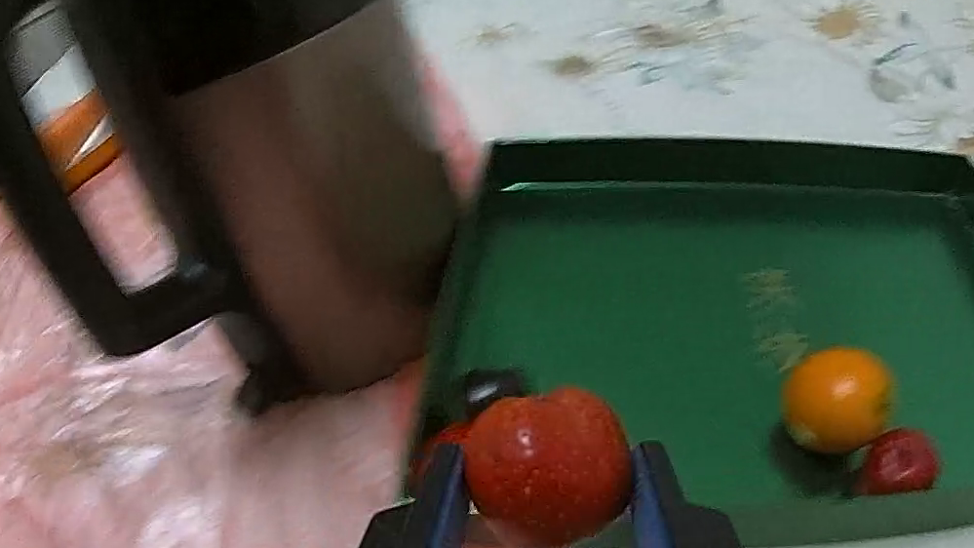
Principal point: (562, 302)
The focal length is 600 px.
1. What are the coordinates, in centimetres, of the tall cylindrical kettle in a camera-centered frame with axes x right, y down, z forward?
(-9.8, -6.3, 17.0)
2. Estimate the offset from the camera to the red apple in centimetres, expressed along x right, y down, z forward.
(0.0, 3.0, 10.3)
